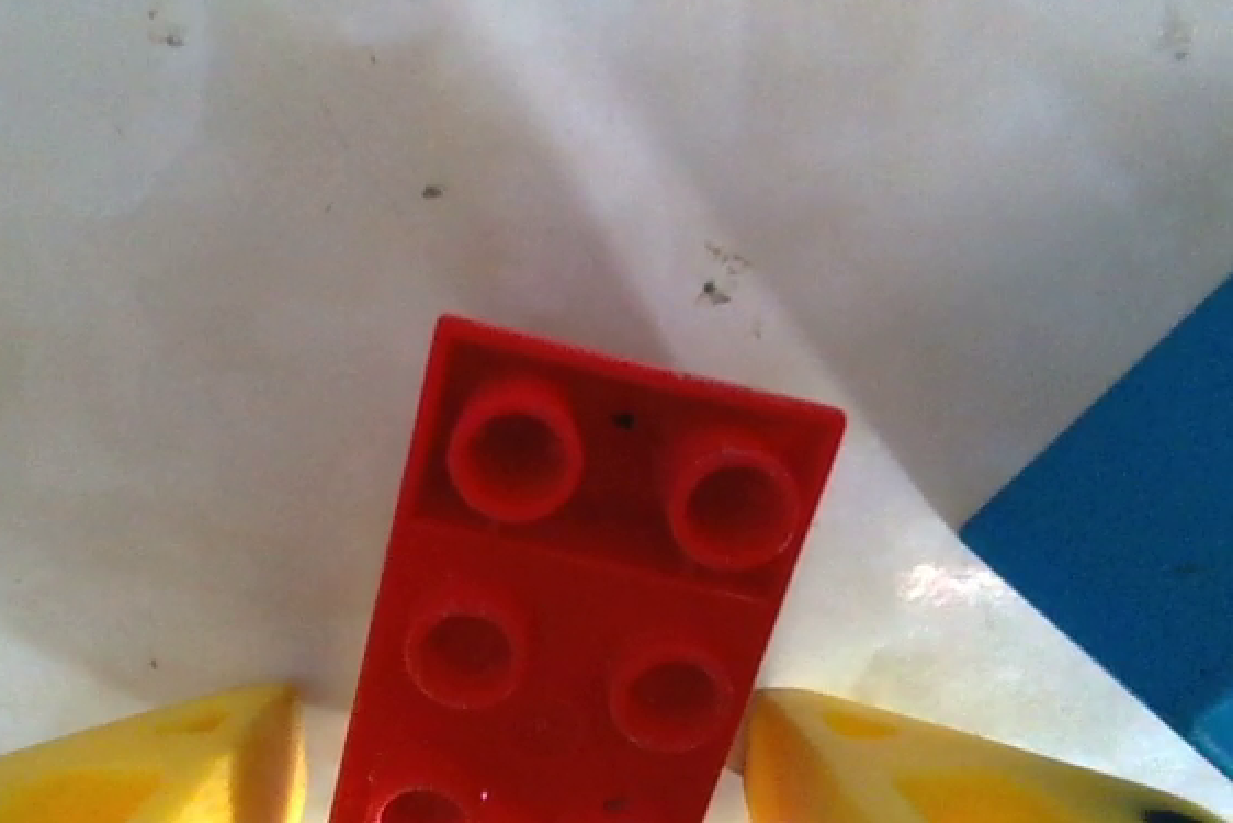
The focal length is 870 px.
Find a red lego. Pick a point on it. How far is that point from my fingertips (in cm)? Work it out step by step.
Where the fingertips would meet: pixel (526, 719), depth ≈ 9.4 cm
Red lego: pixel (604, 516), depth ≈ 7.4 cm
Forward = object depth − fingertip depth = 7.4 − 9.4 = -2.0 cm
Right of the fingertips ≈ 0.6 cm
Down from the fingertips ≈ -2.5 cm
Distance = √(forward² + right² + down²) = √((-2.0)² + 0.6² + (-2.5)²) = 3.3 cm
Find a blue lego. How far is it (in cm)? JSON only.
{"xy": [1111, 530], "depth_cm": 7.2}
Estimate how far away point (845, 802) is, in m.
0.07
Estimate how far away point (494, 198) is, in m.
0.08
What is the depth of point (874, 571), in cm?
8.8
